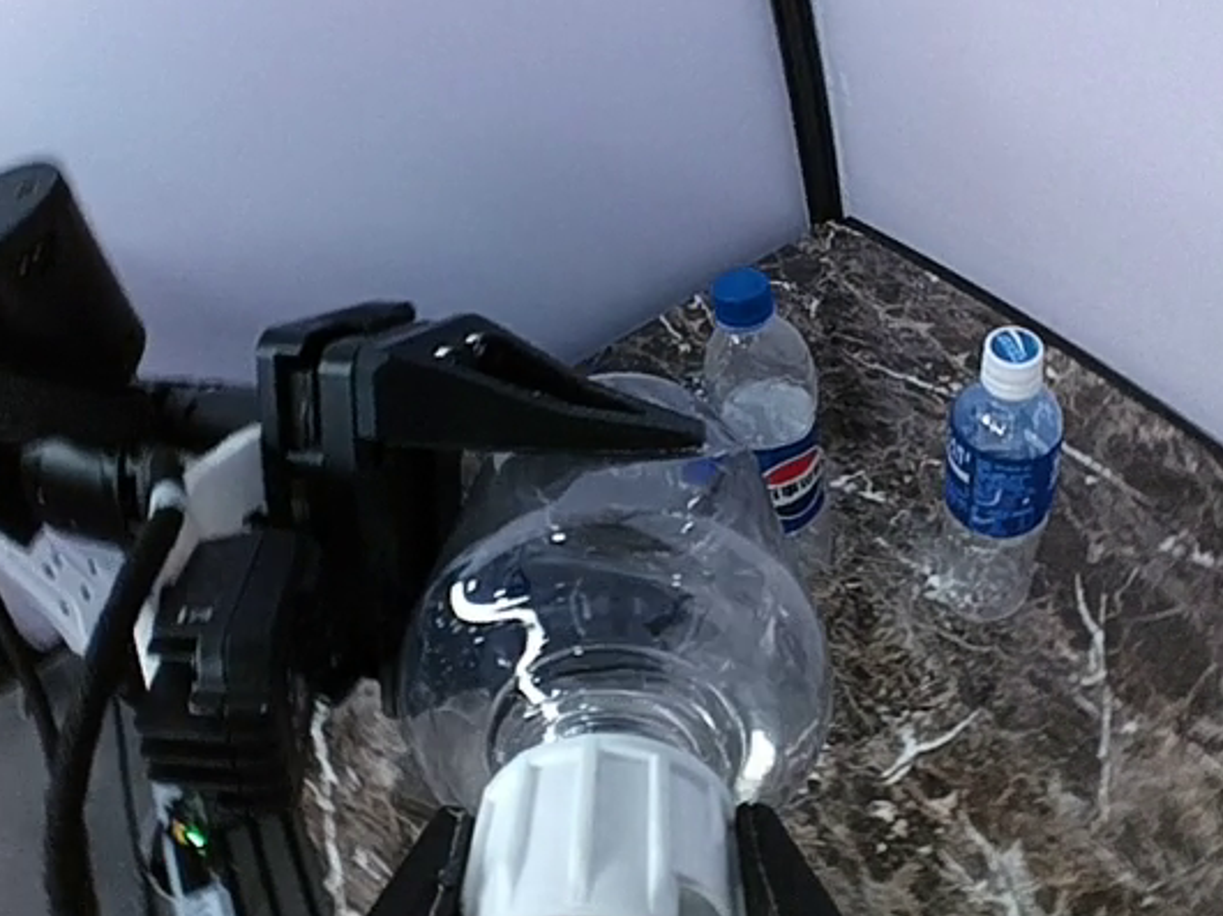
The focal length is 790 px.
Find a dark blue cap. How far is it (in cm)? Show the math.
Location: (744, 301)
Endpoints: (714, 298), (771, 298)
Span in the image = 771 - 714 = 57 px
True span ~ 2.8 cm
Distance from the camera = focal length * true span / span in the image = 790 * 2.8 / 57 = 38.8 cm
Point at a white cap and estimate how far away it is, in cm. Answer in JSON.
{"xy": [601, 877], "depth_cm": 6.7}
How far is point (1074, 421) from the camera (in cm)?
54.4
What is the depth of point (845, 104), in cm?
73.3
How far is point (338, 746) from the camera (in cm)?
52.9
